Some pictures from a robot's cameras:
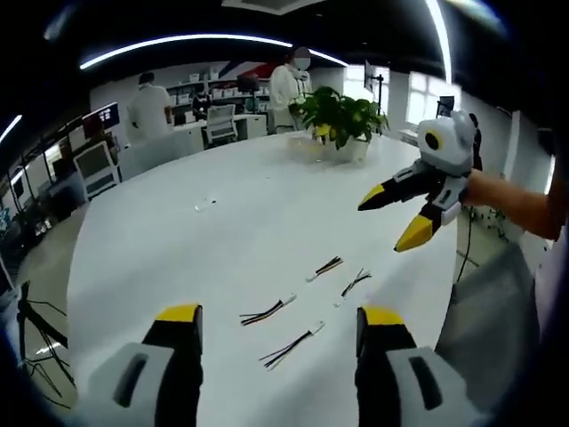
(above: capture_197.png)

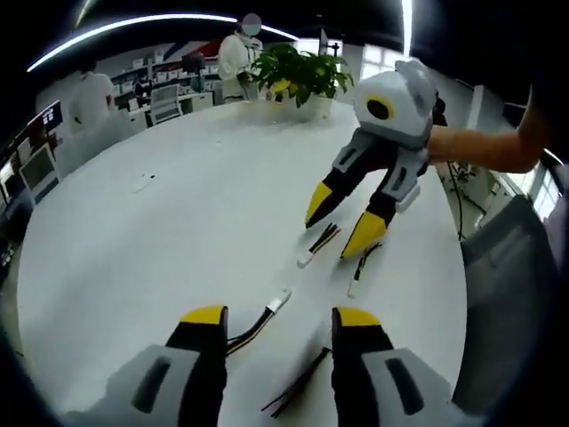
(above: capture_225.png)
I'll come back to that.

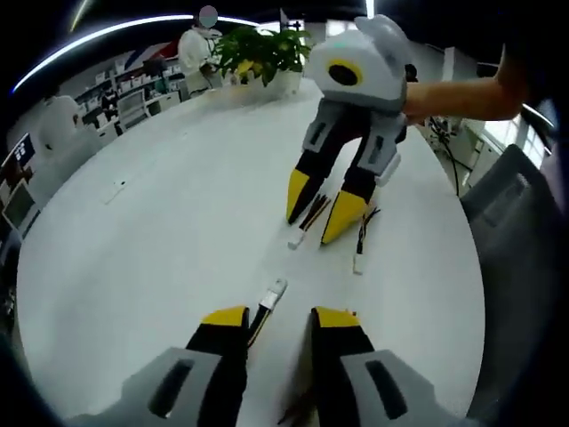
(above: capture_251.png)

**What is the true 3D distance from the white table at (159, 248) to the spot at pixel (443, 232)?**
Approx. 33.3 cm.

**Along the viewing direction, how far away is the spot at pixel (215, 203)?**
Approx. 20.7 cm.

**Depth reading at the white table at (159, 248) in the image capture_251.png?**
Approx. 16.3 cm.

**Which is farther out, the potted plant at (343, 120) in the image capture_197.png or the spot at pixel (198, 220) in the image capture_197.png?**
The potted plant at (343, 120) in the image capture_197.png.

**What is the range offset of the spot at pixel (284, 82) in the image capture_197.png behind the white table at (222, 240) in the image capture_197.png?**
Approx. 84.9 cm.

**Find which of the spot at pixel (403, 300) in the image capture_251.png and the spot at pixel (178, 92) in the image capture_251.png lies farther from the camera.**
The spot at pixel (178, 92) in the image capture_251.png.

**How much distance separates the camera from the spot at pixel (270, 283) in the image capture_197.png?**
Approx. 28.9 cm.

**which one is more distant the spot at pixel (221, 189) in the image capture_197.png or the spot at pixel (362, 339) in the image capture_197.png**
The spot at pixel (221, 189) in the image capture_197.png.

